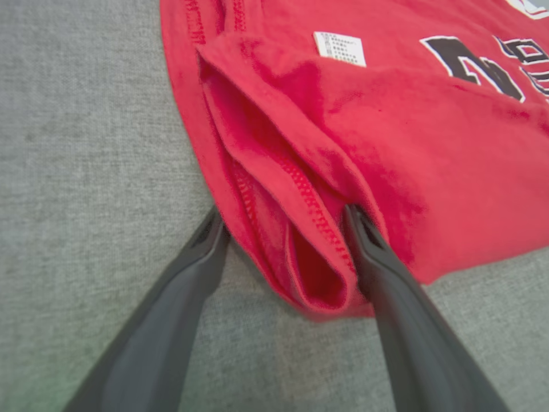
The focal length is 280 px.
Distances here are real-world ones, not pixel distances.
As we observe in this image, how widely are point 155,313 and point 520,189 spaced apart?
174 mm

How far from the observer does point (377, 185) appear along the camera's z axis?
0.106 meters

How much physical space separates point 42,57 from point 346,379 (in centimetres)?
14.8

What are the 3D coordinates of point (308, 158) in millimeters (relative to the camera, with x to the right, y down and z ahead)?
(12, -17, 96)

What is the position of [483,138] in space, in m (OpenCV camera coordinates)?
(0.110, -0.036, 0.142)

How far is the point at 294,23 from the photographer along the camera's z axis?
13.0 centimetres

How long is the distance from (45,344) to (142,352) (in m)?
0.031

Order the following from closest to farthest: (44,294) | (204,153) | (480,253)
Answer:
(44,294), (204,153), (480,253)

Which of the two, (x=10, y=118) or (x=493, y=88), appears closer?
(x=10, y=118)

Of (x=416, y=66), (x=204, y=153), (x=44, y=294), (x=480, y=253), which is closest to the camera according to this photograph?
(x=44, y=294)

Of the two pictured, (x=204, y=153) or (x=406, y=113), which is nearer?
(x=204, y=153)

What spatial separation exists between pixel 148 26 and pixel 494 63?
0.210 meters

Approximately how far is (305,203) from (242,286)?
0.033 metres

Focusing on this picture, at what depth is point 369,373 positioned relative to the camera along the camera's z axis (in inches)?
3.60

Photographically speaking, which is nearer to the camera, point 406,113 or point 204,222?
point 204,222

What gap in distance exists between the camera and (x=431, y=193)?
0.364 ft

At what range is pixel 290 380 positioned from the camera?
84 millimetres

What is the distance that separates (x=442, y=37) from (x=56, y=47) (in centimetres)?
20.1

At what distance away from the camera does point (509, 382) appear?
0.356ft

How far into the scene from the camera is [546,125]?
166 mm

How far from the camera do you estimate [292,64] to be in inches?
4.18

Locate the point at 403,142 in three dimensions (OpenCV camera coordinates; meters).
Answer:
(0.055, -0.027, 0.117)

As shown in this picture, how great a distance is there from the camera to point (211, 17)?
4.53 inches
